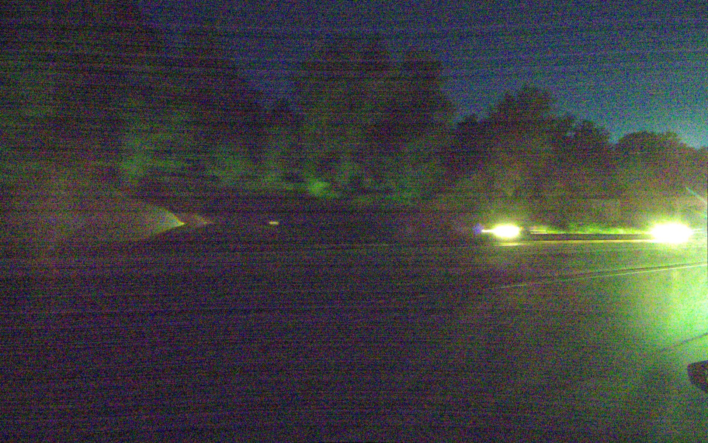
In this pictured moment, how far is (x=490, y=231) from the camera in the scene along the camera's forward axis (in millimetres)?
10937

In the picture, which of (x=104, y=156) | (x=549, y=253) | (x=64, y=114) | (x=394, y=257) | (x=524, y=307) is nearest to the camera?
(x=524, y=307)

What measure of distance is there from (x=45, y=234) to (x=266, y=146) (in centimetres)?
2461

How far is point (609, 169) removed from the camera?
222 ft

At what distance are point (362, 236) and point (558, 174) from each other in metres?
51.4

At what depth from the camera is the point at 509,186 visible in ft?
128

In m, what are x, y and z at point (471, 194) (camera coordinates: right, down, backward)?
(11.58, -2.85, -36.51)

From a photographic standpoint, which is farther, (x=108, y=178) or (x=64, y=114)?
(x=108, y=178)

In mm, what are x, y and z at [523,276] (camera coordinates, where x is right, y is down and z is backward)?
(4875, 1464, -10601)

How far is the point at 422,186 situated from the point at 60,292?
98.7 feet

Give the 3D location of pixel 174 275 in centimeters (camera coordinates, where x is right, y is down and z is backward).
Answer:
(-320, 86, -639)

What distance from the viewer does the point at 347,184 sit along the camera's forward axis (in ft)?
101

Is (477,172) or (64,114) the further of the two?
(477,172)

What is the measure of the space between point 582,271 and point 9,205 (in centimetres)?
1492

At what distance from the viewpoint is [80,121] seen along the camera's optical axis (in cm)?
2509

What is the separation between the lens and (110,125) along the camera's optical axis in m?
24.9

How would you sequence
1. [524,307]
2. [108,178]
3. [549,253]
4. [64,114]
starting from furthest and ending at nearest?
[108,178], [64,114], [549,253], [524,307]

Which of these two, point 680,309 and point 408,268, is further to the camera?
point 408,268

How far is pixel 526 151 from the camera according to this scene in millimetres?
40313

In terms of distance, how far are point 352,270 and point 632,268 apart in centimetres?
1234

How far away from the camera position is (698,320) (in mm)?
6257

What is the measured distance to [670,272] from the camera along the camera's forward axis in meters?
12.9

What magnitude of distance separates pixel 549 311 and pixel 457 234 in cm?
447
